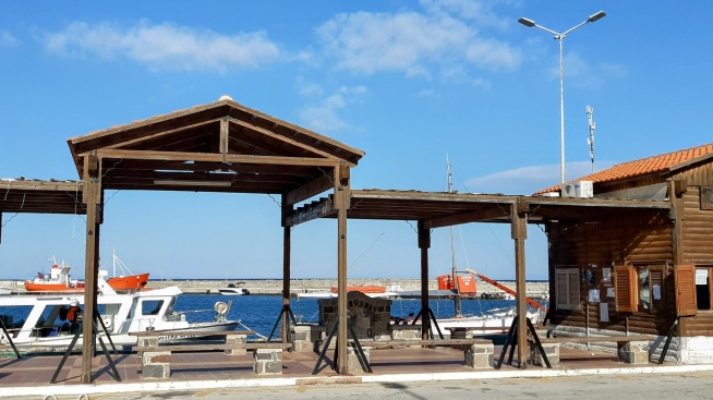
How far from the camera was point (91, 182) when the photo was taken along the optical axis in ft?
47.9

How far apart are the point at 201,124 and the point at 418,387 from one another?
22.1 ft

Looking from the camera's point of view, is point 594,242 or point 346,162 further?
point 594,242

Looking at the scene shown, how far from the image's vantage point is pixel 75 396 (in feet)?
44.1

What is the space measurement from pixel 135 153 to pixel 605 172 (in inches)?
540

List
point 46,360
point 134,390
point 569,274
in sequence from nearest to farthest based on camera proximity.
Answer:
point 134,390 → point 46,360 → point 569,274

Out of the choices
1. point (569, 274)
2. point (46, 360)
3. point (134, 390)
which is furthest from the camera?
point (569, 274)

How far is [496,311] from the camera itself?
62.5 metres

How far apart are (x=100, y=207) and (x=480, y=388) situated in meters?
9.10

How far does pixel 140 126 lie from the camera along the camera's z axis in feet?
48.3

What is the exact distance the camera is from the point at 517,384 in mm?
15222

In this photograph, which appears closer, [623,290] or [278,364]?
[278,364]

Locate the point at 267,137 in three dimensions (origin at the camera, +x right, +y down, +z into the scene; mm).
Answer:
(-1859, -1299, 15880)

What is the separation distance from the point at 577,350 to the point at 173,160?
12142 millimetres

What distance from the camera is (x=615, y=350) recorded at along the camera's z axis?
19947 mm

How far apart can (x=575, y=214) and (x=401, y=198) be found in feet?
19.0

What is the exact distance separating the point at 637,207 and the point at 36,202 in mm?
13700

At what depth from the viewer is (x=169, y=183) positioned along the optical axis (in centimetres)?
1805

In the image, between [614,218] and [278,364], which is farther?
[614,218]

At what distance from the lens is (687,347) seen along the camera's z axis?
58.1ft

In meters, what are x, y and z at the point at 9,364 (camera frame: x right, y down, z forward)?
(-7.96, 3.77, 17.27)

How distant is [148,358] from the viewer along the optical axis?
14.8m

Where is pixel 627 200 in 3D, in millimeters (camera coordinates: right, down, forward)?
(6528, 1, 18461)
